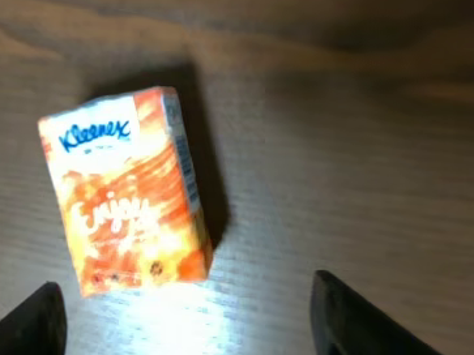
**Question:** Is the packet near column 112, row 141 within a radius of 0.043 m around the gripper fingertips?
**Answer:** Nope

